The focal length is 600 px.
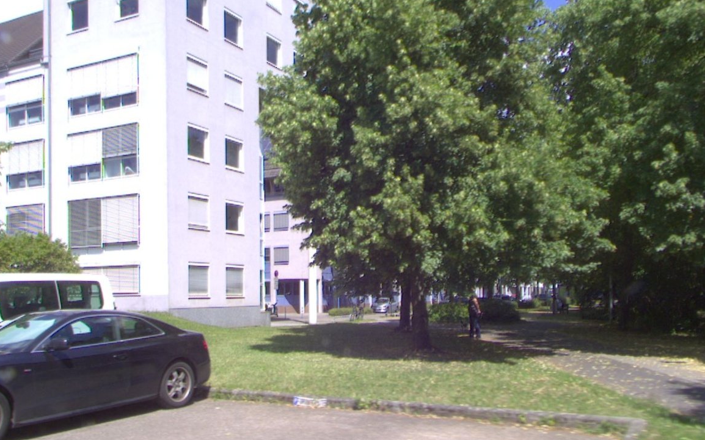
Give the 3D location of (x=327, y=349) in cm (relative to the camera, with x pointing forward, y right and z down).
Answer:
(1617, -70, 340)

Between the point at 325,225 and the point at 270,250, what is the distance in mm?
41349

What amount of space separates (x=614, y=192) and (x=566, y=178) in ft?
10.7

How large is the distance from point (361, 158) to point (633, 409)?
283 inches

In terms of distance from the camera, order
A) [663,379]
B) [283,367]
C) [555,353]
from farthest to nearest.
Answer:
[555,353] > [283,367] > [663,379]

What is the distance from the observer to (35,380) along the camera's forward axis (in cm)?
611

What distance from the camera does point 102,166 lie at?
27430 millimetres

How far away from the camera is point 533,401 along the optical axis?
800cm

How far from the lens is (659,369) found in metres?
11.9

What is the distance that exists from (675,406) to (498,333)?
48.0 ft

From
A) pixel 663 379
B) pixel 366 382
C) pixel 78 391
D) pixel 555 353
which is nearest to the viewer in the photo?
pixel 78 391

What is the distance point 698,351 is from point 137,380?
13717 mm

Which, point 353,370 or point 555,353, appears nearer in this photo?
point 353,370

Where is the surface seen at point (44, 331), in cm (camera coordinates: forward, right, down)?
(648, -350, 121)

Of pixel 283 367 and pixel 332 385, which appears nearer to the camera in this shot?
pixel 332 385

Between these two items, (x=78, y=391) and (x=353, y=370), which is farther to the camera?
(x=353, y=370)

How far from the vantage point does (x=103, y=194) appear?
27.2 meters

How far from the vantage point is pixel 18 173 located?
29486mm

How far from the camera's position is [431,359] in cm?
1376

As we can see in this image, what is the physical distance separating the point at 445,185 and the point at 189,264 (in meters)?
17.1

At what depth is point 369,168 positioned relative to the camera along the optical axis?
12.5m

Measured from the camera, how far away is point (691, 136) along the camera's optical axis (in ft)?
42.4

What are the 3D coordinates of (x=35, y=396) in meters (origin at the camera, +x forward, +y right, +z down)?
(6.04, -3.40, 1.81)
